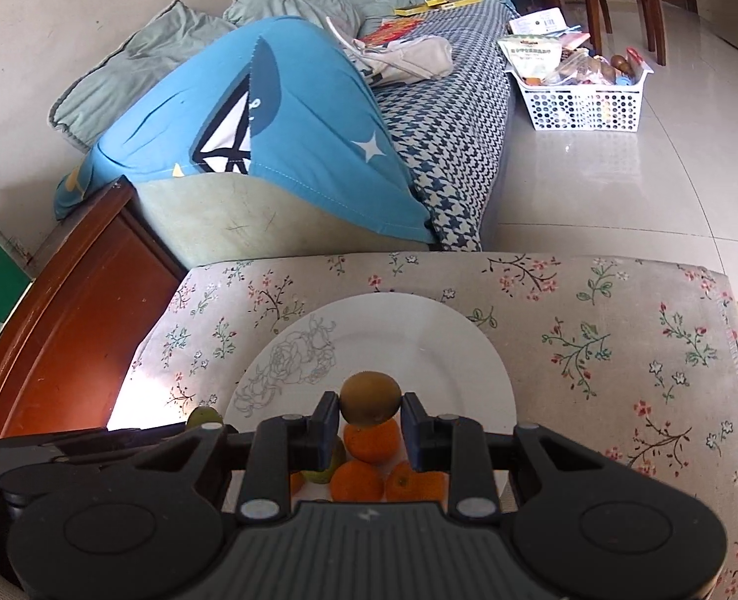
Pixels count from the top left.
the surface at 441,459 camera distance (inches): 3.6
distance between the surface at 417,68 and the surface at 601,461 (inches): 21.3
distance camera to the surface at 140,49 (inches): 21.6
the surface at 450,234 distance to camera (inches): 14.5
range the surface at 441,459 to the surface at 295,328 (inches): 8.3
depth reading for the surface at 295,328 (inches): 11.3
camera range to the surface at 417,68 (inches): 17.9
